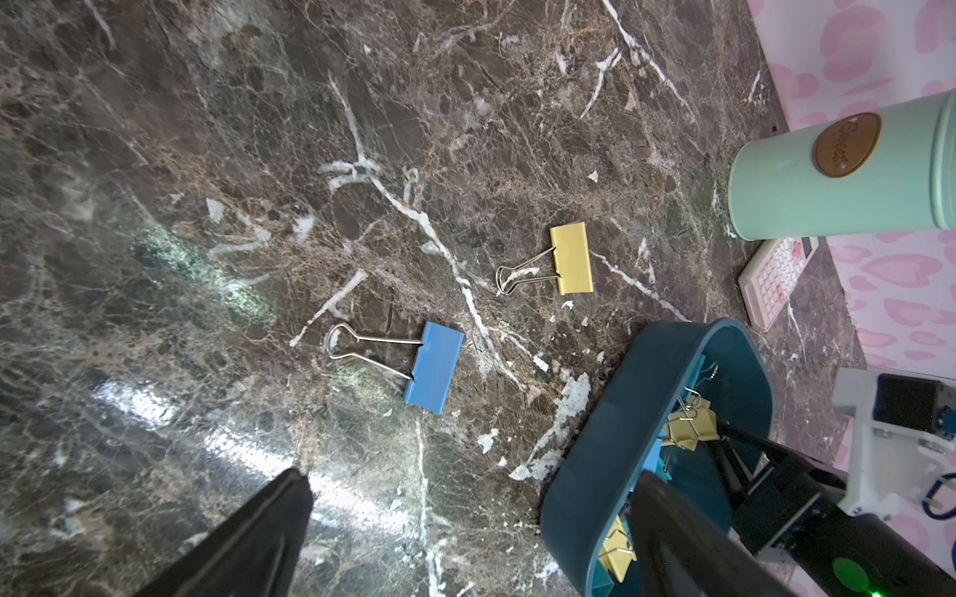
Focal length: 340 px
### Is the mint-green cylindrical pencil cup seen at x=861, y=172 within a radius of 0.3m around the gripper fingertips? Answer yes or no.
no

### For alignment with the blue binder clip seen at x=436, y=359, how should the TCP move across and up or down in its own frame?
1.9cm left and 4.0cm down

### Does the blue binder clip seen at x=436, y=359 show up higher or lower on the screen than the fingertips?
higher

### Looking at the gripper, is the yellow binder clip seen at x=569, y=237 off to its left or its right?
right

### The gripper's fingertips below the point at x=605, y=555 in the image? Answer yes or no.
no

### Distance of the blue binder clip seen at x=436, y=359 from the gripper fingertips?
around 11.9cm

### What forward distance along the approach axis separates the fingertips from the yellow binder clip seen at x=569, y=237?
around 18.2cm

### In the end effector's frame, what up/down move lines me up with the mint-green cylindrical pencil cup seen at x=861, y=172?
4.9cm up

